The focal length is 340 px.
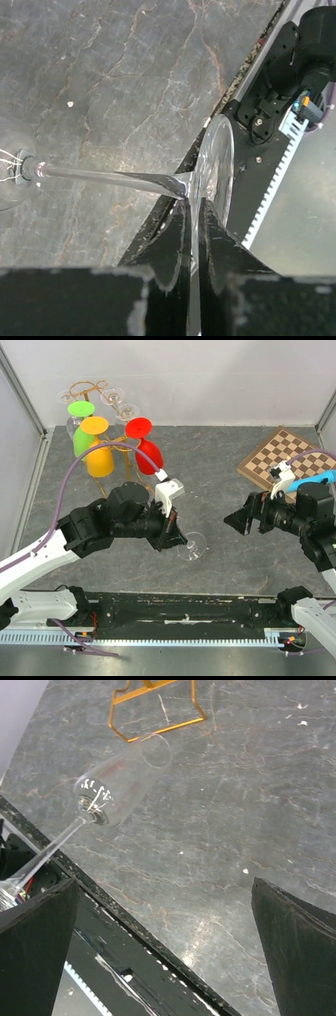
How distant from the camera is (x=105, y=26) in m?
0.42

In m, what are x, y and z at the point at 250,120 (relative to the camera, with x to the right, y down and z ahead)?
(0.118, -0.068, 0.473)

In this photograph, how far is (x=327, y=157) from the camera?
525 mm

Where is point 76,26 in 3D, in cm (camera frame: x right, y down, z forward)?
(-10.8, -16.9, 41.1)

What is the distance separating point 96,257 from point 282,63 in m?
0.35

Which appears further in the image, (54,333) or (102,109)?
(102,109)

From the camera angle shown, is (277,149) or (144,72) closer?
(144,72)

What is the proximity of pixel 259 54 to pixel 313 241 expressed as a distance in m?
0.30

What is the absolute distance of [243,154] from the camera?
46.9cm

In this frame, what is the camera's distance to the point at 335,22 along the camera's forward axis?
0.37 m

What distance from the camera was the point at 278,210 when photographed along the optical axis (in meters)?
0.48

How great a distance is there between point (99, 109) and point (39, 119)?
0.222 feet

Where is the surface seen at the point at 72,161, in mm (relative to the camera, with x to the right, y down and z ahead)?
(-108, -8, 396)

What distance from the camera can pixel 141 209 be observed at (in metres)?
0.42

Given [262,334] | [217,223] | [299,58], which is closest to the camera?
[262,334]

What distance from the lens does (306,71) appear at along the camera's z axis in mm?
390

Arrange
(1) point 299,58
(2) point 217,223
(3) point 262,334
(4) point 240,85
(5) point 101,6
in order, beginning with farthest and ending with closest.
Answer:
(4) point 240,85 > (5) point 101,6 > (1) point 299,58 > (2) point 217,223 > (3) point 262,334

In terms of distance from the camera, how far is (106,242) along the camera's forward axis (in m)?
0.40

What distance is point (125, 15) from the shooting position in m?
0.43

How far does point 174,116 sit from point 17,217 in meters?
0.22

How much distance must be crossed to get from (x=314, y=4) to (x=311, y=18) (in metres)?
0.21

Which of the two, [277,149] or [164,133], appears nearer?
[164,133]

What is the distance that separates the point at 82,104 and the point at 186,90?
137 millimetres
